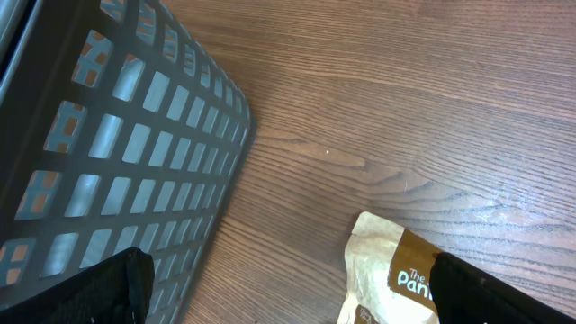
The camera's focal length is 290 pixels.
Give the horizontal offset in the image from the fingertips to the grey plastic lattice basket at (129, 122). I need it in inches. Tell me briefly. Estimate: 3.8 inches to the left.
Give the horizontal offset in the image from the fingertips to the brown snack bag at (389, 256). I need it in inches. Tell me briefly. Estimate: 3.6 inches to the right.
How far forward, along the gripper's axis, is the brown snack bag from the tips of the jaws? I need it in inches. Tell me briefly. 5.0 inches from the fingertips.
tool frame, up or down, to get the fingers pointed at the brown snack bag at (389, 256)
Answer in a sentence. You'd move down.
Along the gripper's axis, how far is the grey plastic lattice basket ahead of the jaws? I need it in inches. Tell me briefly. 3.9 inches ahead.
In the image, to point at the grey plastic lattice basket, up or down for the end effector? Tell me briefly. Up, in the image.
